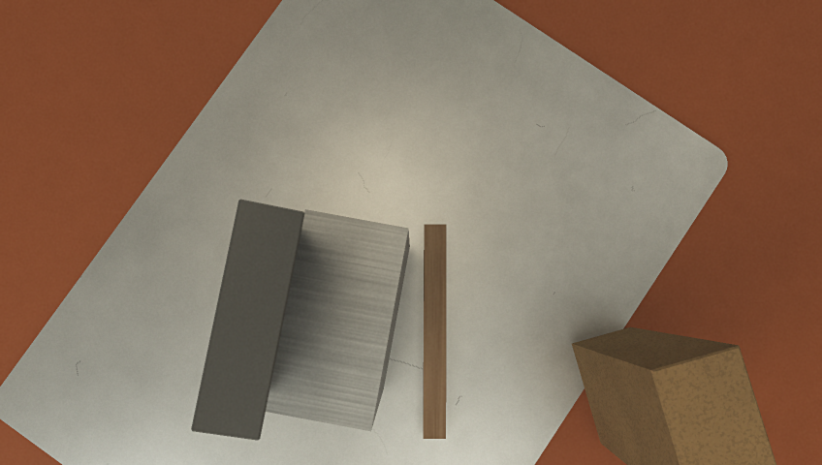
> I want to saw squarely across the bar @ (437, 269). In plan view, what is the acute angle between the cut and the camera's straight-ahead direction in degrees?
90
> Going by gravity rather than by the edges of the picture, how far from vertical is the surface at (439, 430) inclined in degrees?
90
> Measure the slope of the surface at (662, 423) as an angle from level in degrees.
89
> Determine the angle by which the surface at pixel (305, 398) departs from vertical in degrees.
90
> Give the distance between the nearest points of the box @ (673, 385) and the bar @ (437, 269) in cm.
7
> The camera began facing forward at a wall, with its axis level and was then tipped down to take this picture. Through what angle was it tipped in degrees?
85
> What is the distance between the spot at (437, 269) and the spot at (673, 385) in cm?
16
